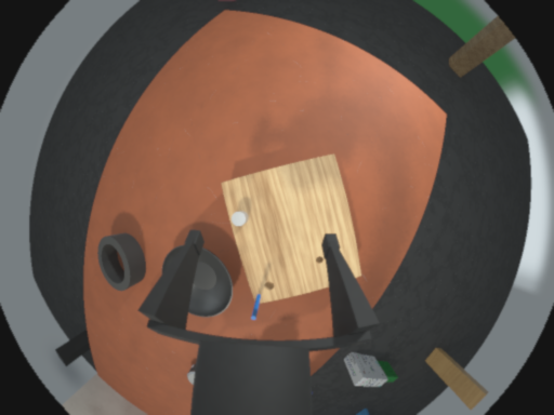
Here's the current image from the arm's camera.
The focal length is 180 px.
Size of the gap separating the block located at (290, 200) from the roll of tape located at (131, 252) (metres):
0.202
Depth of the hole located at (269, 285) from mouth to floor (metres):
0.008
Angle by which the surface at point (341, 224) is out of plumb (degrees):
90
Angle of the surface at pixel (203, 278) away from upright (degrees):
90
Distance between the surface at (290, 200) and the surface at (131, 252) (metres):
0.285
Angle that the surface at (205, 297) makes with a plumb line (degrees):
59
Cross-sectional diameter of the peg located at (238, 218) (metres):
0.017
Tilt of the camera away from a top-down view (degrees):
1
